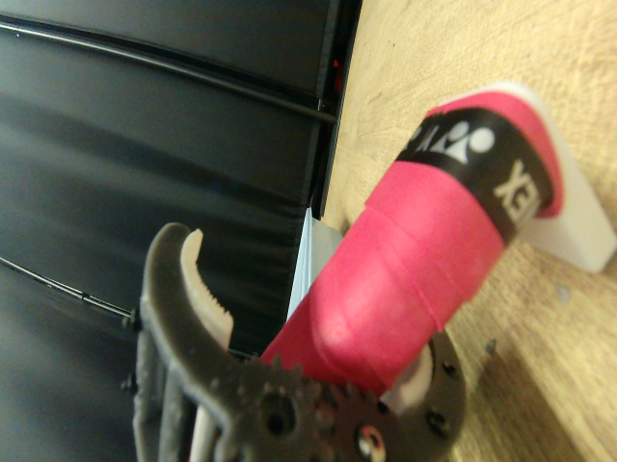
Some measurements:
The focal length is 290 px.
Input: From this vantage point, how far off is pixel 24,365? Tell me briefly.
Output: It's about 56.7 cm away.
Input: Depth reading at pixel 240,45? Tell me briefly.
Output: Estimated at 54.9 cm.
Input: How far away from the viewer does pixel 153,64 sit? Tell me briefly.
Output: 55.5 cm, roughly.
Input: From where this photo was taken, how far away is pixel 177,122? Tell me briefly.
Output: Roughly 57.3 cm.
Input: If I'm looking through this camera, how far away is pixel 273,229? Tell me briefly.
Output: Estimated at 61.1 cm.
Input: Camera distance of pixel 254,22? Tell me briefly.
Output: I'd say 54.3 cm.
Input: Is pixel 97,175 less than 30 cm away from where the picture was taken? Write 1 for yes and 0 for no.
Output: 0
